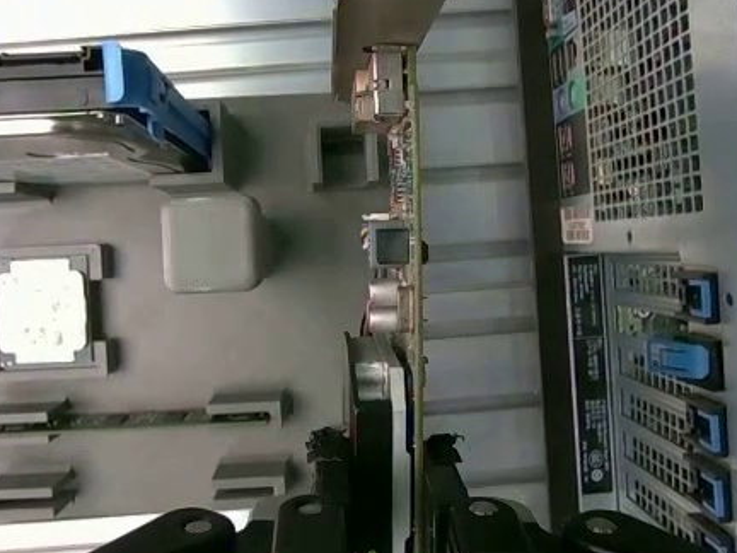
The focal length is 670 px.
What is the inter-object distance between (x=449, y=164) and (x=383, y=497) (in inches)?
9.14

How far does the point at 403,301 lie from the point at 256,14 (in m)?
0.239

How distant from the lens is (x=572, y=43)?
0.983 feet

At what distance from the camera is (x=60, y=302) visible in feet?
1.036

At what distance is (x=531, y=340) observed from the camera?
0.350 meters

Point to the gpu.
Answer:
(401, 202)

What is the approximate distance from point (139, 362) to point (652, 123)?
0.256m

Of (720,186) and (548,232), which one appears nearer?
(720,186)

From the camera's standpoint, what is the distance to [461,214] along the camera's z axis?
1.137 ft

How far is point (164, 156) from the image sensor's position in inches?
9.97

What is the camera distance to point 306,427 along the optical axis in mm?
343

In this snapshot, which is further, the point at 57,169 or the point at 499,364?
the point at 499,364

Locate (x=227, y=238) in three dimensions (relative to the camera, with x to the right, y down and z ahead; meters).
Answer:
(-0.042, -0.011, 0.198)

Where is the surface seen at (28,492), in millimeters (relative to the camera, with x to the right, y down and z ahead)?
(-160, 102, 311)

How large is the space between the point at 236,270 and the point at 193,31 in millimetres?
192

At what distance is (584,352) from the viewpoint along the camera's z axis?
337 millimetres

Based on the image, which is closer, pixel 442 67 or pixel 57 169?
pixel 57 169

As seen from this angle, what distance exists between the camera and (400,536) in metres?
0.140
